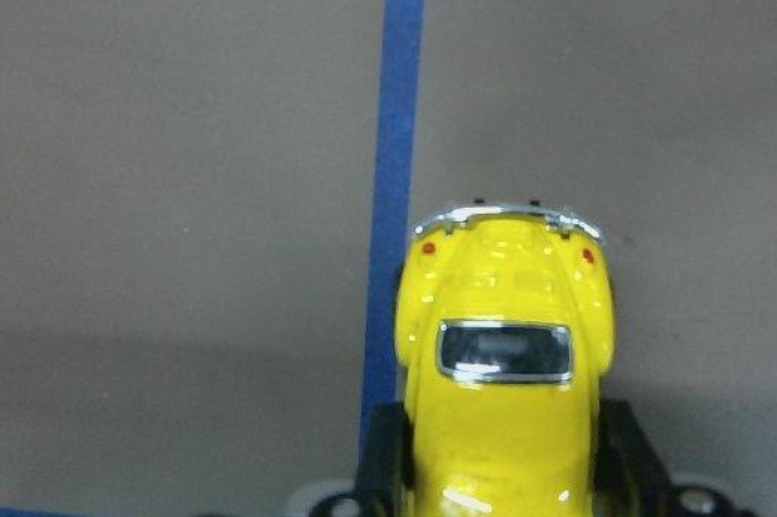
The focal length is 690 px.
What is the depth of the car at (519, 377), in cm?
14.0
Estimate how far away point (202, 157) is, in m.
0.194
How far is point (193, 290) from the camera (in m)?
0.204
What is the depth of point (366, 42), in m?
0.184
